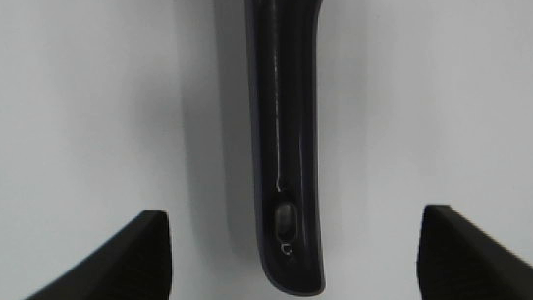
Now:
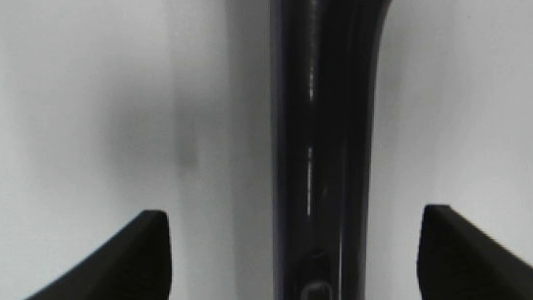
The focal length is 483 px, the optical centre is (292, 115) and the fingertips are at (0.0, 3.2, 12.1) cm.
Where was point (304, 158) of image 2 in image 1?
[272, 114]
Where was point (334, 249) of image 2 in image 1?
[297, 183]
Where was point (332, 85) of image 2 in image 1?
[286, 60]
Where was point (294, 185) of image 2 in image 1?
[266, 139]
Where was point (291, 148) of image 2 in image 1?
[262, 107]
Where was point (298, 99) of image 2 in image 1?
[264, 71]
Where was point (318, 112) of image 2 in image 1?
[278, 80]
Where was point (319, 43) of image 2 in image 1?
[278, 35]
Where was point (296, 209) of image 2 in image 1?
[268, 155]
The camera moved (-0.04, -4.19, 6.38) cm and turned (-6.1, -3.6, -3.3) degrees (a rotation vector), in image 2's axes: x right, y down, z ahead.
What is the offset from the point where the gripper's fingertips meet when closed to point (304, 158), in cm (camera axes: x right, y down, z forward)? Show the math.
Match in image 1: (272, 114)
Lens distortion: small
Corrected for the turn = (272, 114) rotated by (6.1, 3.6, 3.3) degrees = (304, 62)
Parallax in y = 62 - 158 = -96 px
Pixels from centre = 62 - 115 = -53 px
Depth = (focal length * move down - pixels from centre * move ahead) / parallax = (483 * (-4.19) - (-53) * 6.38) / (-96) = (-2023.77 - (-338.14)) / (-96) = -1685.63 / (-96) = 17.6 cm
Right of the camera = (x - centre x) * depth / focal length = (304 - 292) * 17.6 / 483 = 0.4 cm
Down from the camera = (y - centre y) * depth / focal length = (158 - 115) * 17.6 / 483 = 1.6 cm
Offset = (right, down, depth) - fingertips = (0.4, 1.6, 17.6) - (0.0, 3.2, 12.1) = (0.4, -1.6, 5.5) cm
Would closing now pinch that exact spot? no
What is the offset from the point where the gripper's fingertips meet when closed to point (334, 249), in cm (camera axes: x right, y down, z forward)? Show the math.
Match in image 1: (297, 183)
Lens distortion: small
Corrected for the turn = (297, 183) rotated by (6.1, 3.6, 3.3) degrees = (325, 132)
Parallax in y = 132 - 249 = -117 px
Pixels from centre = 132 - 115 = 17 px
Depth = (focal length * move down - pixels from centre * move ahead) / parallax = (483 * (-4.19) - 17 * 6.38) / (-117) = (-2023.77 - 108.46) / (-117) = -2132.23 / (-117) = 18.2 cm
Right of the camera = (x - centre x) * depth / focal length = (334 - 292) * 18.2 / 483 = 1.6 cm
Down from the camera = (y - centre y) * depth / focal length = (249 - 115) * 18.2 / 483 = 5.0 cm
Offset = (right, down, depth) - fingertips = (1.6, 5.0, 18.2) - (0.0, 3.2, 12.1) = (1.6, 1.8, 6.1) cm
Would closing now pinch that exact spot? no
